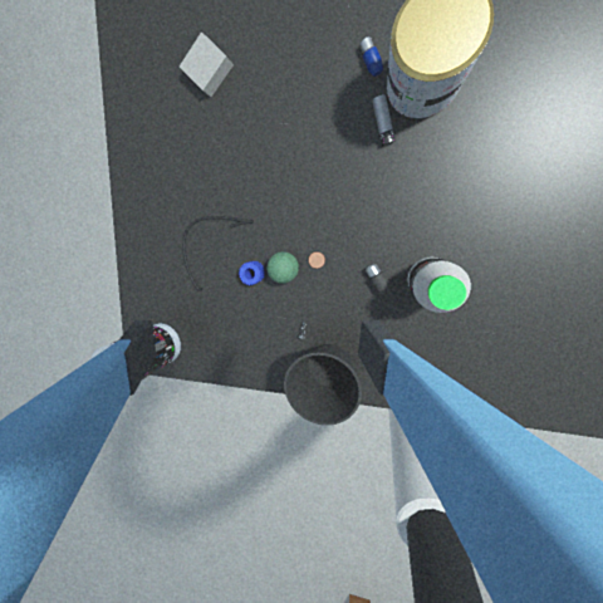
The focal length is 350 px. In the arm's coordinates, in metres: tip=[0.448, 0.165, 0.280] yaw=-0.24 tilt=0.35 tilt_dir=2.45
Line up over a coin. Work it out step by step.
Coin: pixel (317, 259)
Where the gripper would land: (334, 268)
Offset right in the picture ~ -0.022 m
Offset up in the picture ~ 0.011 m
Picture right, in the arm's axes = (cos(yaw), sin(yaw)) = (cos(-0.24), sin(-0.24)) = (0.971, -0.238)
Picture up, in the arm's axes = (-sin(yaw), cos(yaw)) = (0.238, 0.971)
Move = offset right * picture right + offset up * picture up = -0.022 * (0.971, -0.238) + 0.011 * (0.238, 0.971) = (-0.019, 0.016) m
New position = tip + move = (0.448, 0.165) + (-0.019, 0.016) = (0.429, 0.181) m
Length of the move = sqrt((-0.019)**2 + 0.016**2) = 0.025 m
Lined up to begin with (within 0.02 m)? 0.025 >= 0.02, so no
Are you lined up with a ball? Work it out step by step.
Ball: pixel (283, 268)
Where the gripper would land: (334, 268)
Offset right in the picture ~ -0.057 m
Offset up in the picture ~ 0.001 m
Picture right, in the arm's axes = (cos(yaw), sin(yaw)) = (cos(-0.24), sin(-0.24)) = (0.971, -0.238)
Picture up, in the arm's axes = (-sin(yaw), cos(yaw)) = (0.238, 0.971)
Move = offset right * picture right + offset up * picture up = -0.057 * (0.971, -0.238) + 0.001 * (0.238, 0.971) = (-0.055, 0.015) m
New position = tip + move = (0.448, 0.165) + (-0.055, 0.015) = (0.393, 0.180) m
Length of the move = sqrt((-0.055)**2 + 0.015**2) = 0.057 m
Lined up (within 0.02 m)? 0.057 >= 0.02, so no
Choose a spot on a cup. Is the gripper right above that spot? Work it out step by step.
Cup: pixel (323, 386)
Where the gripper would land: (334, 268)
Offset right in the picture ~ -0.006 m
Offset up in the picture ~ -0.159 m
Picture right, in the arm's axes = (cos(yaw), sin(yaw)) = (cos(-0.24), sin(-0.24)) = (0.971, -0.238)
Picture up, in the arm's axes = (-sin(yaw), cos(yaw)) = (0.238, 0.971)
Move = offset right * picture right + offset up * picture up = -0.006 * (0.971, -0.238) + (-0.159) * (0.238, 0.971) = (-0.044, -0.153) m
New position = tip + move = (0.448, 0.165) + (-0.044, -0.153) = (0.404, 0.012) m
Length of the move = sqrt((-0.044)**2 + (-0.153)**2) = 0.159 m
Lined up (within 0.02 m)? 0.159 >= 0.02, so no
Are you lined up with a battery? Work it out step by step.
Battery: pixel (383, 119)
Where the gripper would land: (334, 268)
Offset right in the picture ~ 0.048 m
Offset up in the picture ~ 0.166 m
Picture right, in the arm's axes = (cos(yaw), sin(yaw)) = (cos(-0.24), sin(-0.24)) = (0.971, -0.238)
Picture up, in the arm's axes = (-sin(yaw), cos(yaw)) = (0.238, 0.971)
Move = offset right * picture right + offset up * picture up = 0.048 * (0.971, -0.238) + 0.166 * (0.238, 0.971) = (0.086, 0.150) m
New position = tip + move = (0.448, 0.165) + (0.086, 0.150) = (0.534, 0.315) m
Length of the move = sqrt(0.086**2 + 0.150**2) = 0.173 m
Lined up (within 0.02 m)? 0.173 >= 0.02, so no
